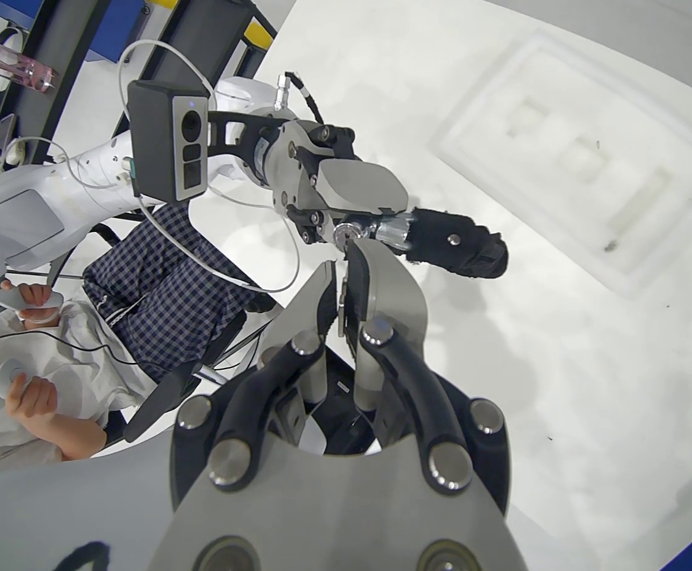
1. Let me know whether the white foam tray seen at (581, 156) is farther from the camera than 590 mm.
no
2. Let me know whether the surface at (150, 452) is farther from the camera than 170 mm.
yes
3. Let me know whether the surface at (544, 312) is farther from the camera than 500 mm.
no
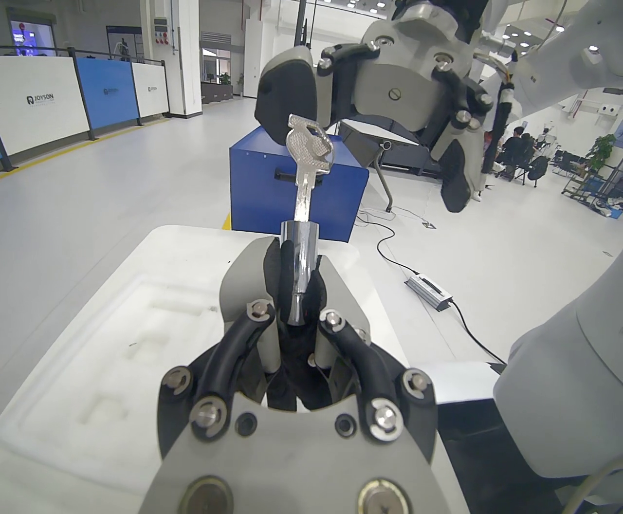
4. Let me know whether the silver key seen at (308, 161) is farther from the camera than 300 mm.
no
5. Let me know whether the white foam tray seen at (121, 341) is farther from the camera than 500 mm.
no
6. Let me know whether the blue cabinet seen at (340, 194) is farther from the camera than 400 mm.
yes
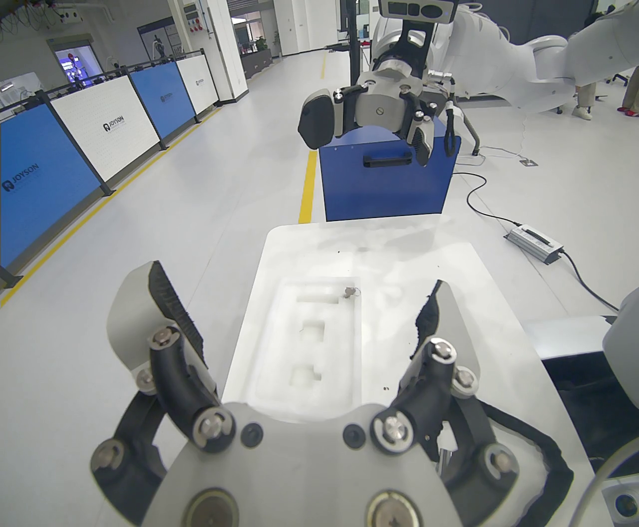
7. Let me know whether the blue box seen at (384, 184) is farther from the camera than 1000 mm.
no
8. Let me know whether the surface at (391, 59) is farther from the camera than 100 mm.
yes
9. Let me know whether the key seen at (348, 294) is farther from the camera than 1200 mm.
no
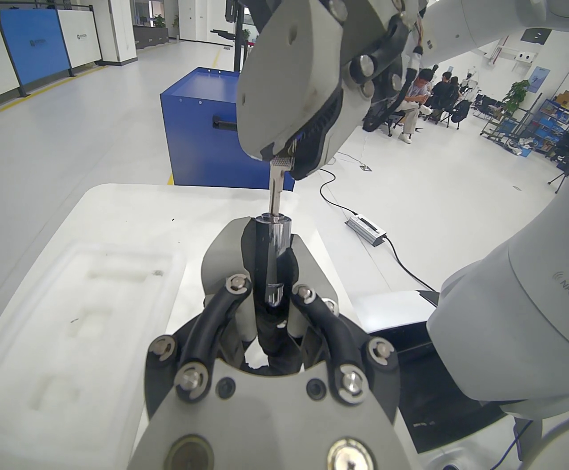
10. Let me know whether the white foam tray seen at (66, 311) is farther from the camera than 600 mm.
no
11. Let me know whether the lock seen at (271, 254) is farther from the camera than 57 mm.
yes
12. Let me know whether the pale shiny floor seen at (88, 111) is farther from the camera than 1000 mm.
yes
